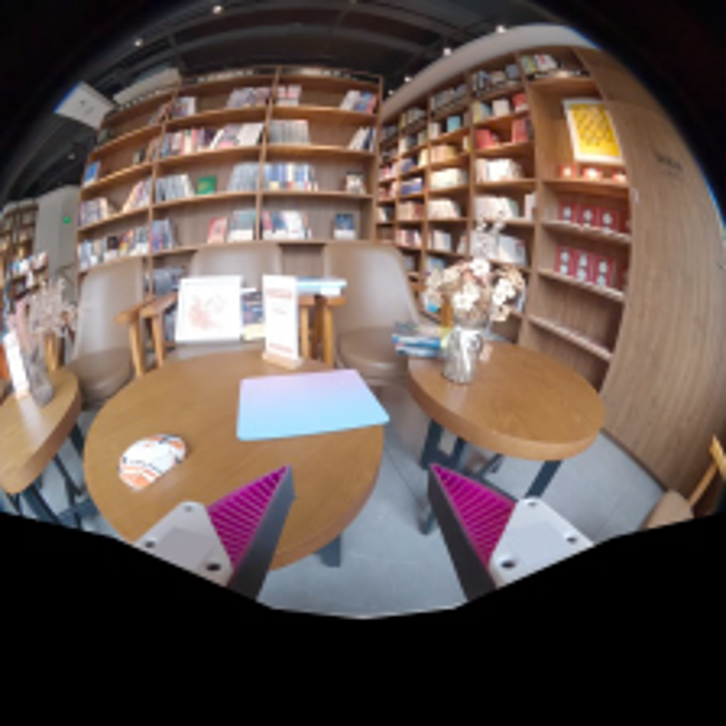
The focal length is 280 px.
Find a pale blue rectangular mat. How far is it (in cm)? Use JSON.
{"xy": [312, 406], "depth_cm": 50.9}
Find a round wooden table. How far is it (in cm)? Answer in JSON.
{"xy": [196, 422], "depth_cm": 42.7}
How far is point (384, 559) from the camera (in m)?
0.690
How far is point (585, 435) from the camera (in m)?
0.439
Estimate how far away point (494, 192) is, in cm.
205.8
